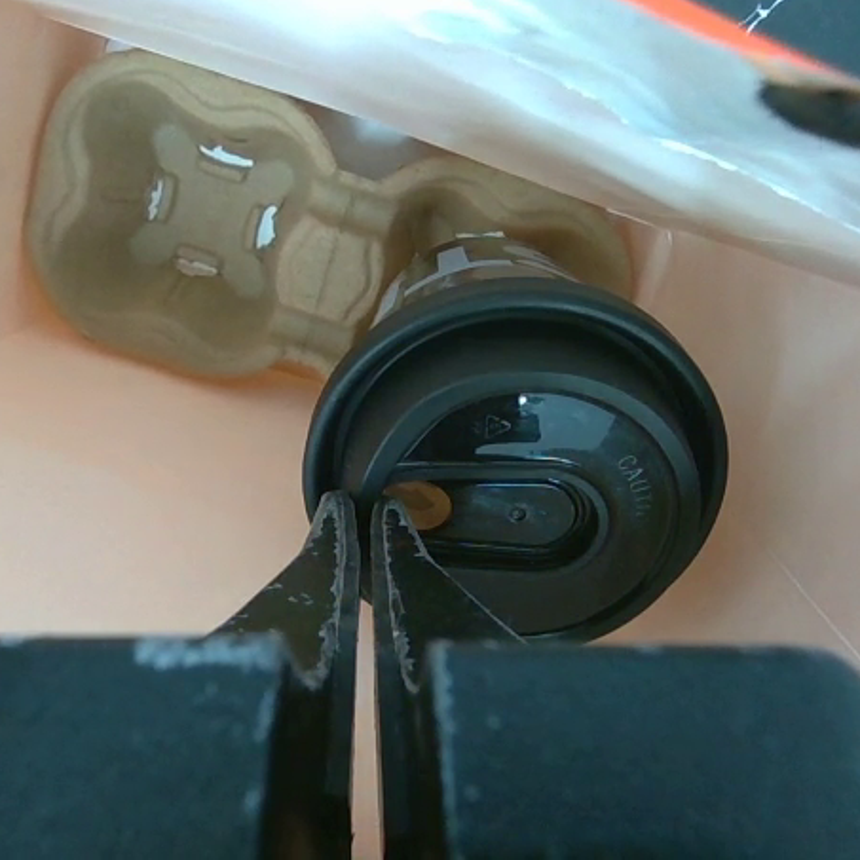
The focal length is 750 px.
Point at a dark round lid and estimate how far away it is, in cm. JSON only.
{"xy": [542, 424], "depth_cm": 14.2}
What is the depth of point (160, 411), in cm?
26.2
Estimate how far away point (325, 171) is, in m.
0.275
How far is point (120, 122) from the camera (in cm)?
27.4
